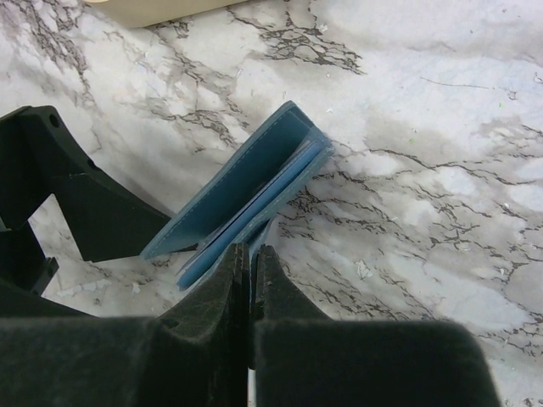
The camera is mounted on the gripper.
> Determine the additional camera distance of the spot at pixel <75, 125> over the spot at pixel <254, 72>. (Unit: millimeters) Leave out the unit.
44
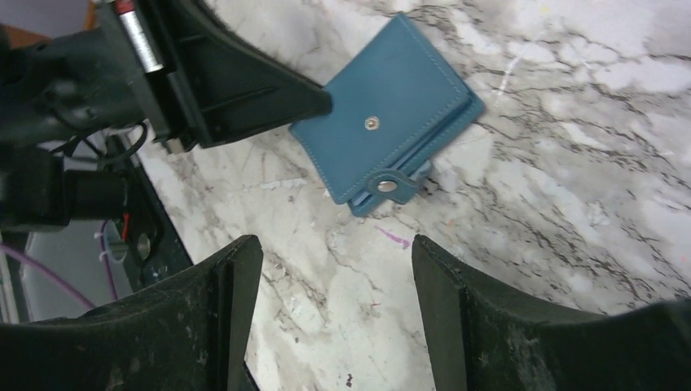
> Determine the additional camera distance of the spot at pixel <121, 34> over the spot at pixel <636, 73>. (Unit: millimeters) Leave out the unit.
25
